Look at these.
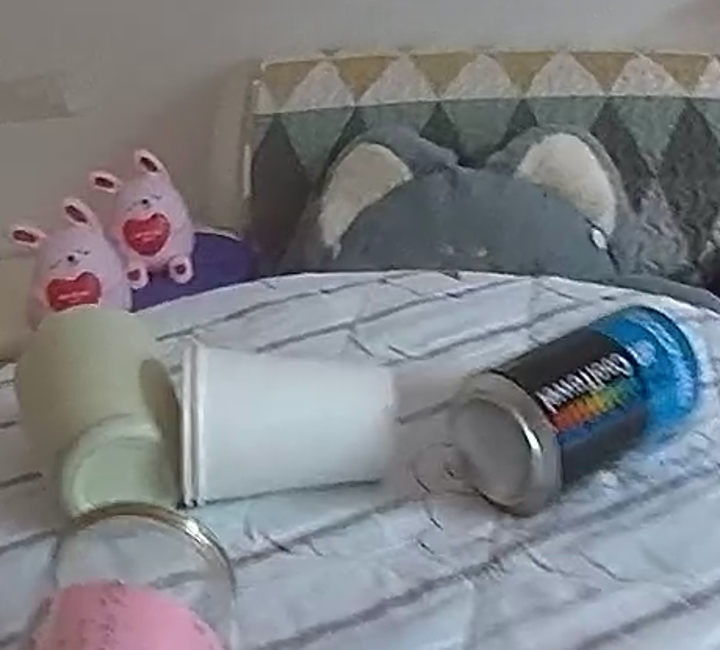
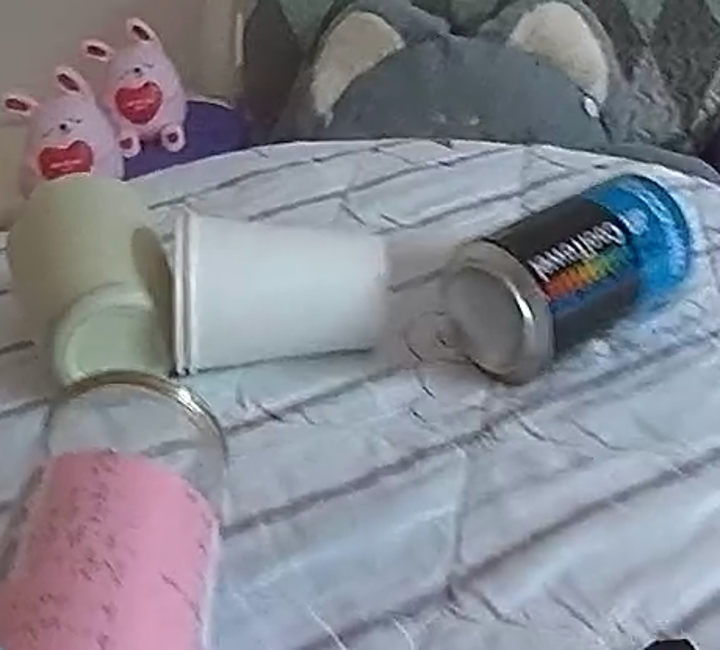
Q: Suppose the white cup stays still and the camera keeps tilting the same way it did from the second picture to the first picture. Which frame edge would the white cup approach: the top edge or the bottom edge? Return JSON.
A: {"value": "the bottom edge"}
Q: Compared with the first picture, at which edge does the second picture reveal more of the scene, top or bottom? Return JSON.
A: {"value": "bottom"}
